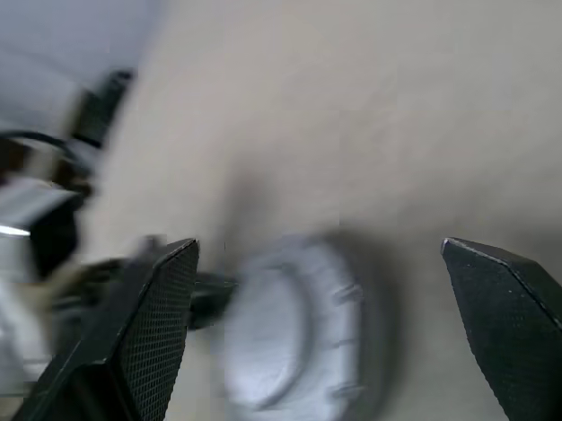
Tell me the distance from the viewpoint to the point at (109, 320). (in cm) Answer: Relative to the camera, the point at (109, 320) sits at a depth of 6.1 cm.
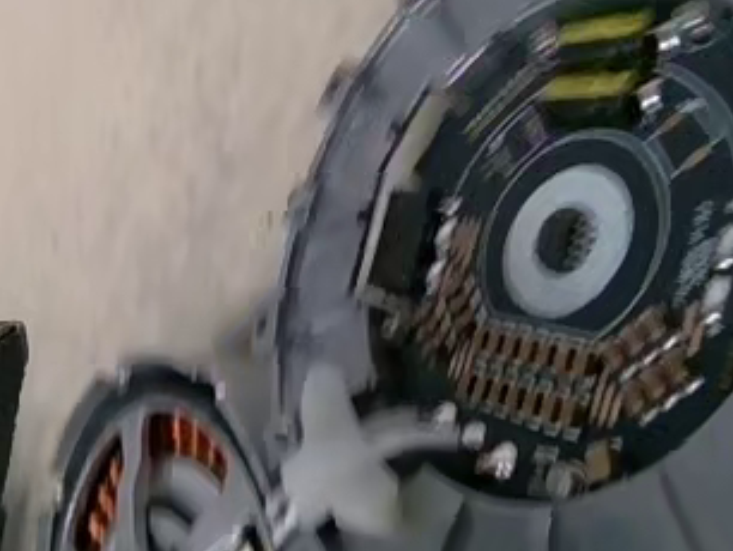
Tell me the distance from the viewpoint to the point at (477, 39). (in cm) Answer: Relative to the camera, the point at (477, 39) sits at a depth of 11.3 cm.
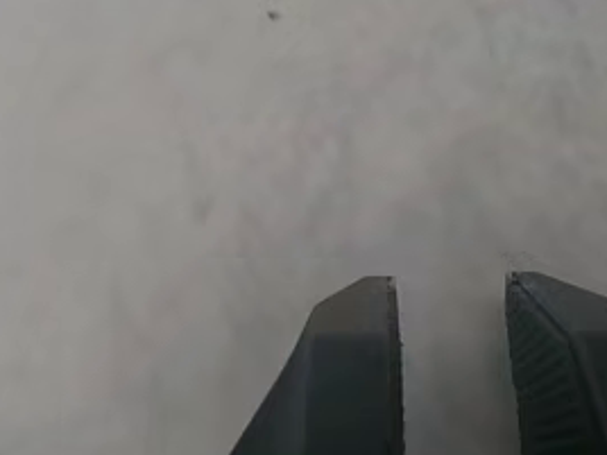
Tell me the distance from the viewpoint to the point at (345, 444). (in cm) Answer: Relative to the camera, the point at (345, 444) sits at a depth of 6.8 cm.
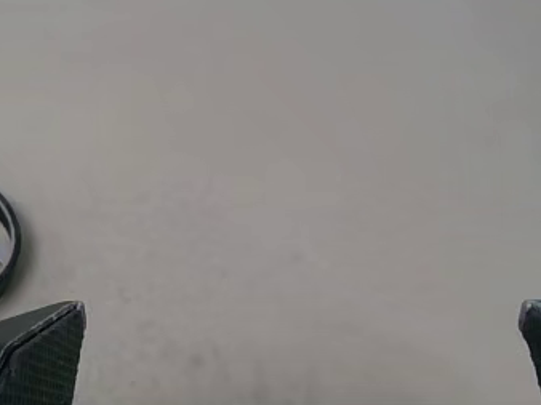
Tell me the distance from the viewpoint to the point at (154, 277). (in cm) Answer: Relative to the camera, the point at (154, 277) sits at a depth of 26.7 cm.
